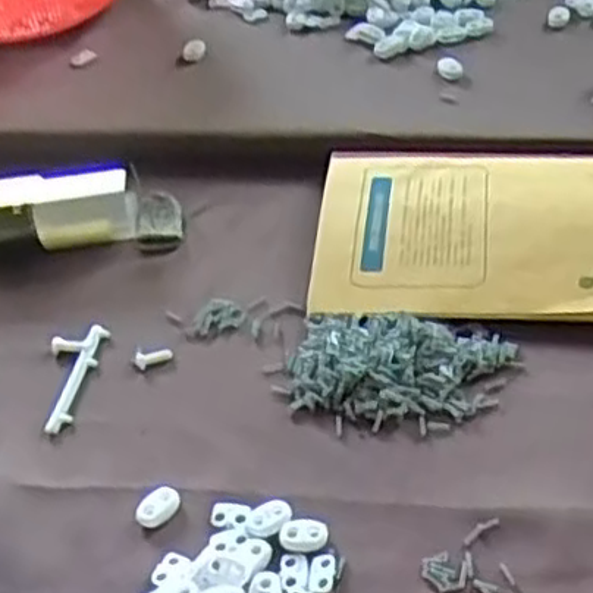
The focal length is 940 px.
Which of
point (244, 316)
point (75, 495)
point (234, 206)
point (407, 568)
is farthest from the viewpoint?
point (234, 206)

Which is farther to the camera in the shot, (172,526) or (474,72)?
(474,72)

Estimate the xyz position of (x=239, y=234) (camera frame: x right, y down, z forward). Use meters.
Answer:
(-0.036, -0.040, 0.619)

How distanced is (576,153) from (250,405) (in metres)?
0.28

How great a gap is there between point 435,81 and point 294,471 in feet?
1.12

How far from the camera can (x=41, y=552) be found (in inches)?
17.87

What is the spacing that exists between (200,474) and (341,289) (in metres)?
0.14

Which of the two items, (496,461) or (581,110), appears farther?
(581,110)

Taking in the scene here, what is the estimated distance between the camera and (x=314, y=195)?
631 millimetres

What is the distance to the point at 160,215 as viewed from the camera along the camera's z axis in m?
0.63

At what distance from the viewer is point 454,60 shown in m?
0.70

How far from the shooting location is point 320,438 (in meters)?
0.48

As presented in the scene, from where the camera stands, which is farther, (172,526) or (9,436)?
(9,436)

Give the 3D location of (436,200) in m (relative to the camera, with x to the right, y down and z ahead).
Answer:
(0.088, -0.060, 0.587)

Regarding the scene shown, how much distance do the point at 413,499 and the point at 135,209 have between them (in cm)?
27.3

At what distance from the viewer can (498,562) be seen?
0.41 meters

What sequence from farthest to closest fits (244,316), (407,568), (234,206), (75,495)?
(234,206) > (244,316) > (75,495) > (407,568)

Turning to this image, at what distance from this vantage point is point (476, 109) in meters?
0.66

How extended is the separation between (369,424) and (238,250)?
0.571ft

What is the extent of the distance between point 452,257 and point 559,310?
7.5cm

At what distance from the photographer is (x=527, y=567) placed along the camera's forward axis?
1.355ft

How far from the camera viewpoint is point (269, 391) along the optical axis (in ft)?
1.67

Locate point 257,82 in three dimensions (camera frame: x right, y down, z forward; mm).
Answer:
(-28, -157, 717)
